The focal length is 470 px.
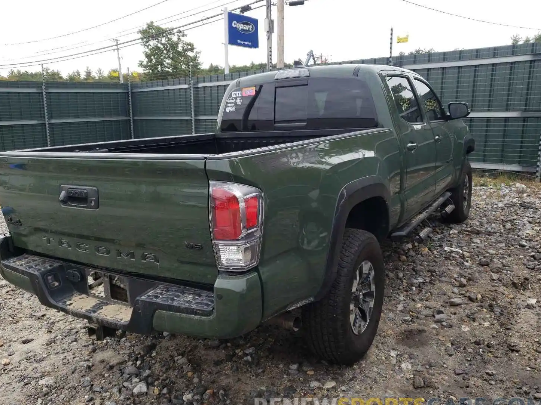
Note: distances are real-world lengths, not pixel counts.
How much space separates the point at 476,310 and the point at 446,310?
0.76 feet

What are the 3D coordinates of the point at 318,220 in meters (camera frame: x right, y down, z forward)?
(0.26, 0.10, 2.55)

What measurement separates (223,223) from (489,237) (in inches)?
182

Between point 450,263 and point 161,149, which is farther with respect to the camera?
point 450,263

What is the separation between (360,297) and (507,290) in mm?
1941

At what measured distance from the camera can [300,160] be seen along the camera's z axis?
2469 mm

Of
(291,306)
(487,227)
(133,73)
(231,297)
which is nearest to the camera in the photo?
(231,297)

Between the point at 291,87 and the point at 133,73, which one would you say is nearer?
the point at 291,87

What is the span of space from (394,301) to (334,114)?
5.55 ft

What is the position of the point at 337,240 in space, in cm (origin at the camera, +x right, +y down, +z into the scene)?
(38, 22, 269)

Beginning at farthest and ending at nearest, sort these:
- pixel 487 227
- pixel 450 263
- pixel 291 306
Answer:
pixel 487 227 > pixel 450 263 > pixel 291 306

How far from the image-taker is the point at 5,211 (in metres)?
2.97

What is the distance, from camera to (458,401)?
107 inches

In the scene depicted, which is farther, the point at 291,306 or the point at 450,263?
the point at 450,263

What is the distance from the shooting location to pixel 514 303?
399cm

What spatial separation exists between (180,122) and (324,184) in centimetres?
1352

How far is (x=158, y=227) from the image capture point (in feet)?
7.55

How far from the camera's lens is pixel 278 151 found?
7.68 feet

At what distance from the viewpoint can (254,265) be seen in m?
2.18

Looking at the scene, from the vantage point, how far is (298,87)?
4.08 m

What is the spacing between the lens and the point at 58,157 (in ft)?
8.30

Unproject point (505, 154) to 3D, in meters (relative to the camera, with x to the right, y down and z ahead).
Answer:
(4.90, -1.01, 9.82)

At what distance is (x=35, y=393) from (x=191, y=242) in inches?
62.7
